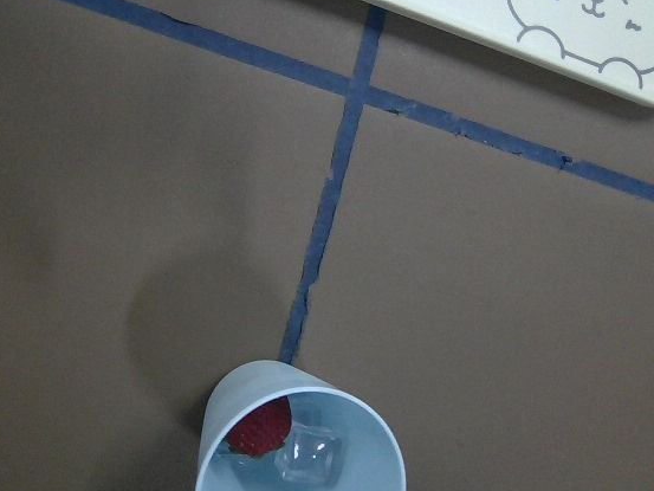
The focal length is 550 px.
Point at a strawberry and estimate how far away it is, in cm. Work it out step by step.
Location: (260, 433)
Edges: (230, 446), (292, 415)
Size in the image = sqrt((292 - 230)**2 + (446 - 415)**2) = 69 px
Real size ~ 3.1 cm
Distance = focal length * real size / size in the image = 550 * 3.1 / 69 = 24.7 cm
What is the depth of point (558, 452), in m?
0.313
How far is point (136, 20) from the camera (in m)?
0.257
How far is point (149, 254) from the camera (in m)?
0.262
